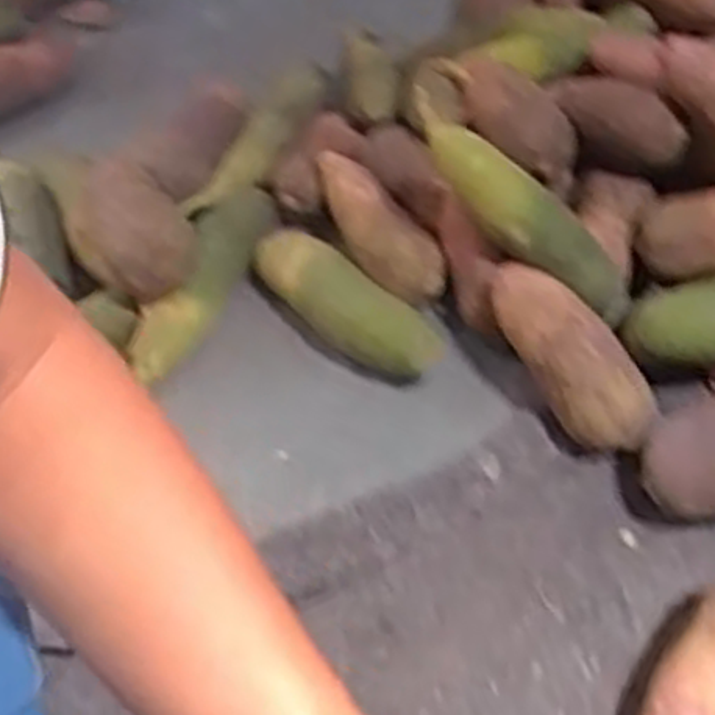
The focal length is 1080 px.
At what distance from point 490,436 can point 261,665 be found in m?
0.479

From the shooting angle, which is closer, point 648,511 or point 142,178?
point 648,511

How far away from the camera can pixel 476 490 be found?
791 millimetres

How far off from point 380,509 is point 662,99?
406mm

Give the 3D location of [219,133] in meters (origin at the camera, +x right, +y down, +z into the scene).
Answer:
(-0.127, -0.212, 1.046)

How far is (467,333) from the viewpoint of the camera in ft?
2.955

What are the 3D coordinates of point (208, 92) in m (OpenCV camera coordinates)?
(-0.141, -0.257, 1.072)

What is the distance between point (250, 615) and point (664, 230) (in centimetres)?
60.0

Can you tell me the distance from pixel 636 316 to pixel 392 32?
502 mm

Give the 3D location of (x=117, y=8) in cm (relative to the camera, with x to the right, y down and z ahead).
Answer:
(-25.9, -38.6, 123.2)

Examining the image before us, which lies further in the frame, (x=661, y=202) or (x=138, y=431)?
(x=661, y=202)

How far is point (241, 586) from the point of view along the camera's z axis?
36.6 cm

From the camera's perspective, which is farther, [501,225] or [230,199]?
[230,199]

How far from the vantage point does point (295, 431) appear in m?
0.837

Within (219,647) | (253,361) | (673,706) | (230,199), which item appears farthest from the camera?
(230,199)

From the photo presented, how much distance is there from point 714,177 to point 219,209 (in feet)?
1.408

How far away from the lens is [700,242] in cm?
84.5

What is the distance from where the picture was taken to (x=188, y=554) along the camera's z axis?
36.6 cm

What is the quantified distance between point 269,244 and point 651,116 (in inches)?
13.41

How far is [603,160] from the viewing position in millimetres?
914

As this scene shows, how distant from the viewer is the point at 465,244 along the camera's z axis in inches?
34.46

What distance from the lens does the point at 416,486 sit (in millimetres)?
798

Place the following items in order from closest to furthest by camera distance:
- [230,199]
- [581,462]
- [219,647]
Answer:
[219,647] → [581,462] → [230,199]
